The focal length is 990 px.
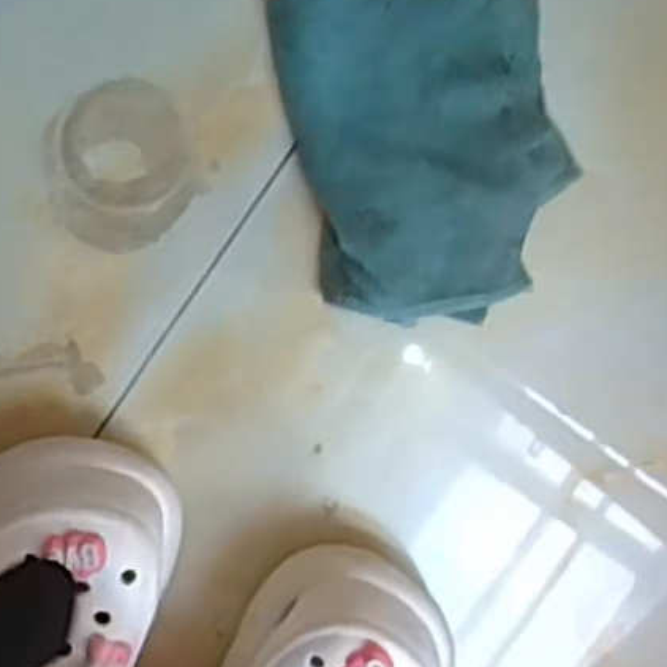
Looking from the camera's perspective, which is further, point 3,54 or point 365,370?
point 365,370

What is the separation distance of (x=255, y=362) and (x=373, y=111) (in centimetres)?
13.5

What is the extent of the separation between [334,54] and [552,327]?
17.7 centimetres

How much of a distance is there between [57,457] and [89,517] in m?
0.045

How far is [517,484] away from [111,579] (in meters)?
0.210

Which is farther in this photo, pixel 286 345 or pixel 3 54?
pixel 286 345

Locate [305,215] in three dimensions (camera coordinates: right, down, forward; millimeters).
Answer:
(-13, -57, 476)

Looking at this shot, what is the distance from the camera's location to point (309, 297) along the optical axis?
19.02 inches

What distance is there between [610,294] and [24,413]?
299 millimetres

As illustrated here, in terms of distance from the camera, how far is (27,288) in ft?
1.525

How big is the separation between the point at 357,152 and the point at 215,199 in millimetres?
73

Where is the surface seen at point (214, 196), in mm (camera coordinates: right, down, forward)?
(-58, -66, 471)

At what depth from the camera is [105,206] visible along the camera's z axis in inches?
18.28

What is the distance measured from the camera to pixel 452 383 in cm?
51.0

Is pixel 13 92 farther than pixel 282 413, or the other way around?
pixel 282 413

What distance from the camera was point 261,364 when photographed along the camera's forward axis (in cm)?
49.0

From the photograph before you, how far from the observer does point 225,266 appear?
478 millimetres

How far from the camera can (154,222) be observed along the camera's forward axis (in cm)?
47.0

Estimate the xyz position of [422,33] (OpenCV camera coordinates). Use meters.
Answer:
(0.042, -0.140, 0.457)

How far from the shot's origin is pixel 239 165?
470 mm

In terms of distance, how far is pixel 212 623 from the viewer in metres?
0.510
